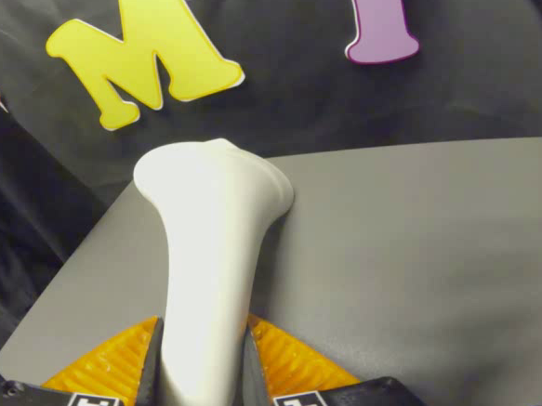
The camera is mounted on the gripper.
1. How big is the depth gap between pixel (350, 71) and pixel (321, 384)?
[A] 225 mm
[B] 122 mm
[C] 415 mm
C
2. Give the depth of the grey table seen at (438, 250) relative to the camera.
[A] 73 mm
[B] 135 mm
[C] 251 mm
B
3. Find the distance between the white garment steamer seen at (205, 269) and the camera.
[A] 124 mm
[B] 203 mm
A
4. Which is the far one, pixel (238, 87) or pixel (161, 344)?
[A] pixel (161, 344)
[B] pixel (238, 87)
B
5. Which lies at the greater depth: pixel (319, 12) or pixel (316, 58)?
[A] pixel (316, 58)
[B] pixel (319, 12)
A
